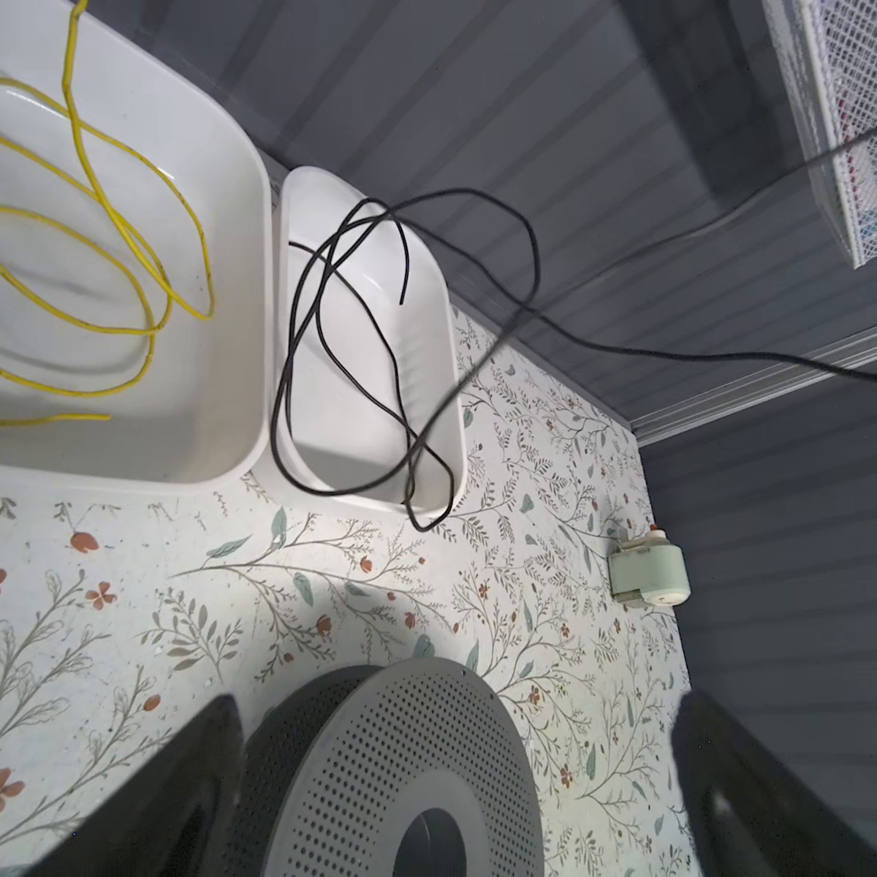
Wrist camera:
[INFO] the dark grey perforated spool @ (416, 747) offset left or right: Left by 2.1 centimetres.
[INFO] gripper line to the dark grey perforated spool @ (416, 747), vertical (wrist cam): Down by 17.6 centimetres.
[INFO] estimated depth of the dark grey perforated spool @ (416, 747): 27.1 centimetres.
